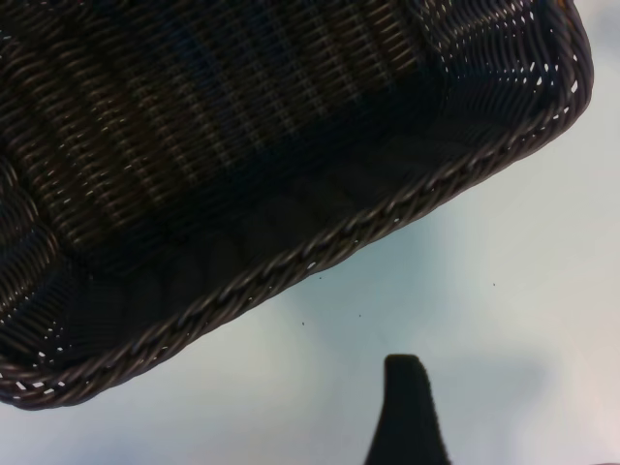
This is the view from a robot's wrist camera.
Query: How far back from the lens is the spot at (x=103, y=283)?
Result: Roughly 27.6 cm.
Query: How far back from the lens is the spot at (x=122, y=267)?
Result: Roughly 28.2 cm.
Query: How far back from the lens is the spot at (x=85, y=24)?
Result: Roughly 26.7 cm.
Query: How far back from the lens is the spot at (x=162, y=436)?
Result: Roughly 30.4 cm.
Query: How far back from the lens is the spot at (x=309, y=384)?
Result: Roughly 31.4 cm.
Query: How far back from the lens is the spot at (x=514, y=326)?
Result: Roughly 32.9 cm.
